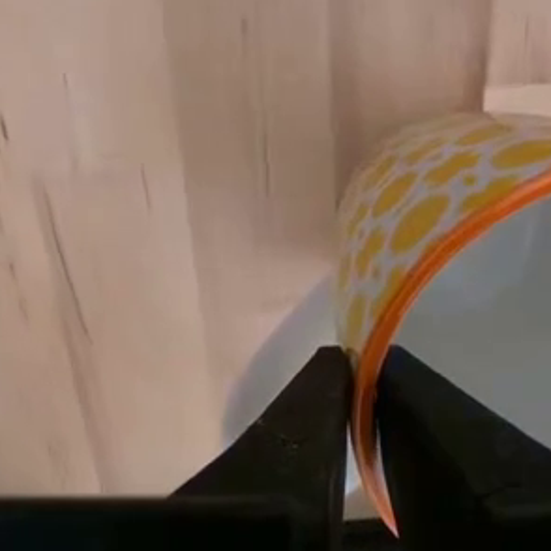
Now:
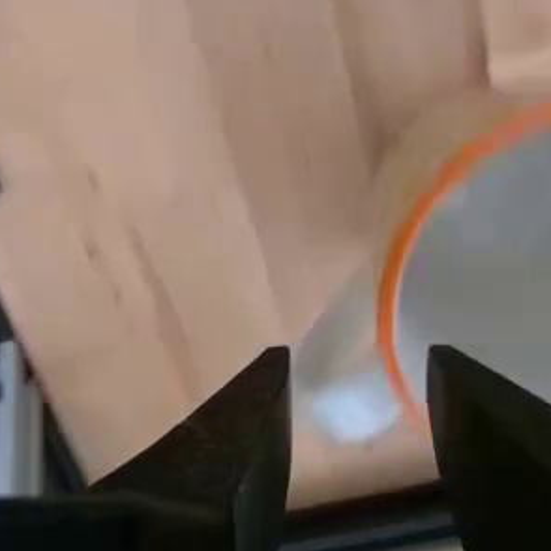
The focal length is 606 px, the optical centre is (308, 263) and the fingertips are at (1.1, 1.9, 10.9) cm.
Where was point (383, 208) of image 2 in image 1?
[350, 224]
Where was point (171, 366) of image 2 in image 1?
[64, 359]
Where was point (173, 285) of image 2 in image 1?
[82, 269]
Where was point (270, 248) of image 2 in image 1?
[206, 245]
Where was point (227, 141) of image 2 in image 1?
[177, 117]
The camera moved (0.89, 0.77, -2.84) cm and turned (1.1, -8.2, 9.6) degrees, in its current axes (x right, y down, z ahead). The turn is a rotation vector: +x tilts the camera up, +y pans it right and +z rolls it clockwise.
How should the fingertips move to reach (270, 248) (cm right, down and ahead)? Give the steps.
Same point in image 1: (206, 245)
Lens distortion: small
Corrected for the turn = (206, 245) rotated by (-1.1, 8.2, -9.6) degrees = (293, 267)
Disparity in x = 293 - 270 = 23 px
Pixels from centre = 293 - 308 = -15 px
Depth = (focal length × move right - pixels from centre × move ahead) / disparity = (606 × 0.89 - (-15) × (-2.84)) / 23 = (539.34 - 42.6) / 23 = 496.74 / 23 = 21.6 cm
Right of the camera = (x - centre x) × depth / focal length = (270 - 308) × 21.6 / 606 = -1.4 cm
Down from the camera = (y - centre y) × depth / focal length = (248 - 263) × 21.6 / 606 = -0.5 cm
From the fingertips = (right, down, depth) - fingertips = (-1.4, -0.5, 21.6) - (1.1, 1.9, 10.9) = (-2.5, -2.4, 10.7) cm
If I closed now, would that point be between the fingertips? no
